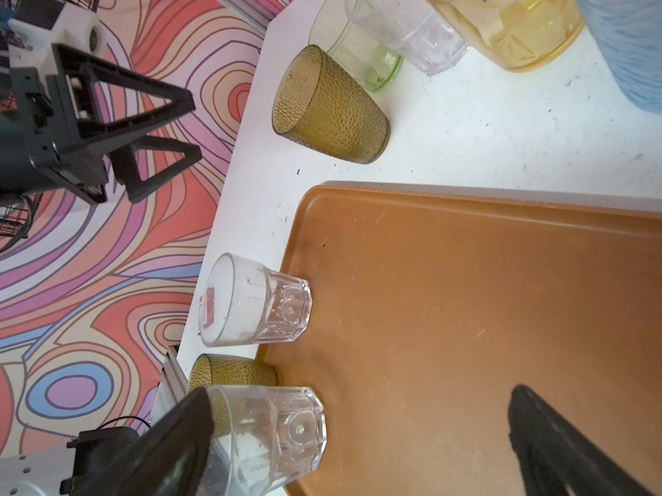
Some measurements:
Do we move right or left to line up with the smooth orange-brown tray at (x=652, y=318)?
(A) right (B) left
A
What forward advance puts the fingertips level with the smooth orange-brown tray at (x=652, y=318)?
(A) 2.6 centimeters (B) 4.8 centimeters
B
